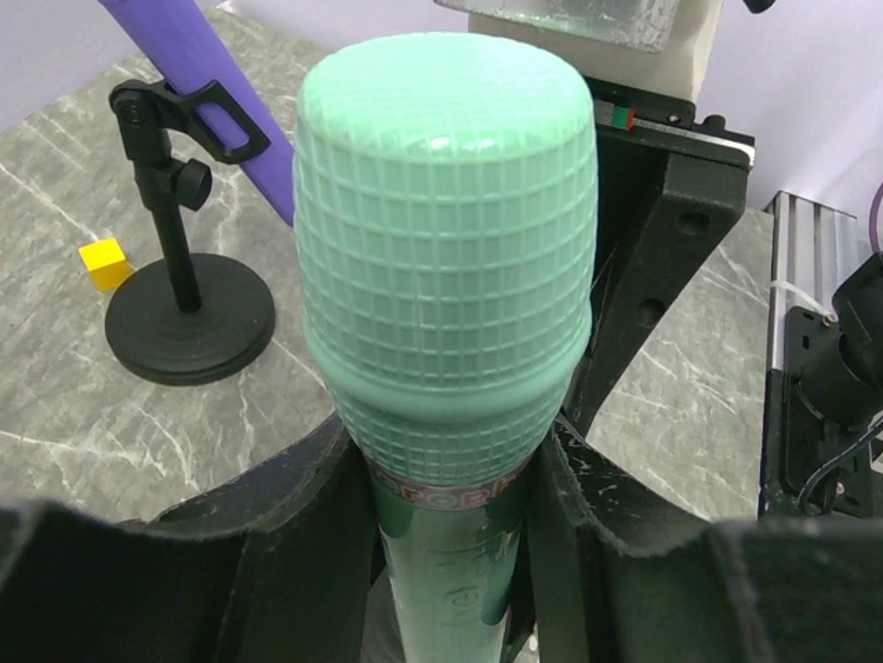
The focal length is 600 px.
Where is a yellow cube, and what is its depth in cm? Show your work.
Location: (105, 263)
Edges: (96, 241), (118, 286)
Span in the image = √((118 - 96)² + (286 - 241)²) = 50 px
Real span ≈ 3.5 cm
Distance = focal length × real span / span in the image = 600 × 3.5 / 50 = 42.0 cm
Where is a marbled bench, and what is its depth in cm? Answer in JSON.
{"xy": [11, 387], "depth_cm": 38.9}
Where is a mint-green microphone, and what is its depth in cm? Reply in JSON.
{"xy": [443, 234], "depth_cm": 6.1}
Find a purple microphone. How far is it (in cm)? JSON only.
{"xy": [182, 55], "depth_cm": 28.0}
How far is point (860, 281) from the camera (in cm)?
42.0
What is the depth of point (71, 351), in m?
0.412
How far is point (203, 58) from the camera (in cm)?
28.5
